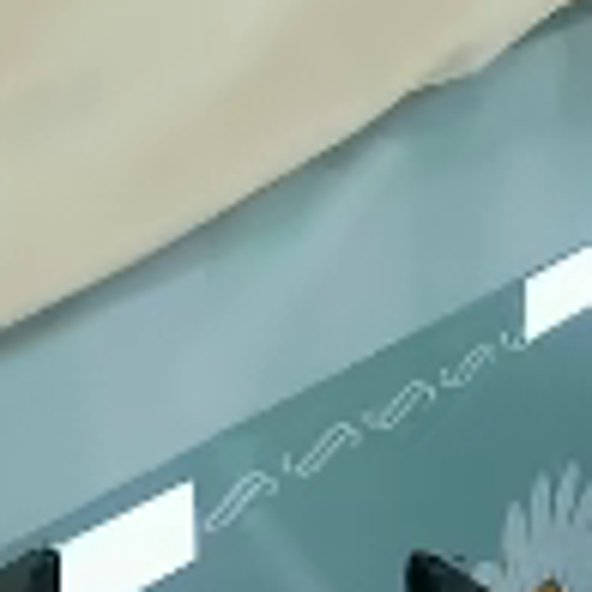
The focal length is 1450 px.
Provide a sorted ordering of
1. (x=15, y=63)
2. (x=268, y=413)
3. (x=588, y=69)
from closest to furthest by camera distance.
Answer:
(x=15, y=63), (x=268, y=413), (x=588, y=69)

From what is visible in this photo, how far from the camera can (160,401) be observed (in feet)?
1.005

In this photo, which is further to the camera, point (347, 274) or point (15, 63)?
point (347, 274)

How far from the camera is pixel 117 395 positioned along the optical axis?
295 millimetres

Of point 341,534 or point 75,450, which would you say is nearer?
point 75,450

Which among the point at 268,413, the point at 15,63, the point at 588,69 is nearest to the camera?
the point at 15,63

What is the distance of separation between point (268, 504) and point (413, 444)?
0.064m

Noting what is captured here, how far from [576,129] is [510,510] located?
118 millimetres

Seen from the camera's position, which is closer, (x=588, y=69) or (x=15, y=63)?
(x=15, y=63)

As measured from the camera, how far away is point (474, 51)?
0.377 meters

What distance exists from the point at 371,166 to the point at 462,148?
0.139 ft

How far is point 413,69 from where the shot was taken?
0.358m

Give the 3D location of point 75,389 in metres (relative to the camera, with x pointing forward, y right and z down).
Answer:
(0.285, -0.043, 0.018)

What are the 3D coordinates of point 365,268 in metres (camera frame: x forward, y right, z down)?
(0.360, 0.017, -0.007)

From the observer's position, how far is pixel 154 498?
311mm

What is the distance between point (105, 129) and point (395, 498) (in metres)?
0.156

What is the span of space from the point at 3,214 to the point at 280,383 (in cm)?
9.9

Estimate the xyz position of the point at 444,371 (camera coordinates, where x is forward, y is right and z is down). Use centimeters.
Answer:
(40.0, 4.1, 2.1)

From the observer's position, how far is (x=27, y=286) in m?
0.269

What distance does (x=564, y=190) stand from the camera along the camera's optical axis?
1.436ft

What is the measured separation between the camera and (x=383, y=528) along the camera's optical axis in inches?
15.35

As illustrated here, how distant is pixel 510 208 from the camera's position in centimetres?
41.3

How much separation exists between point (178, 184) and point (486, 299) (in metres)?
0.140
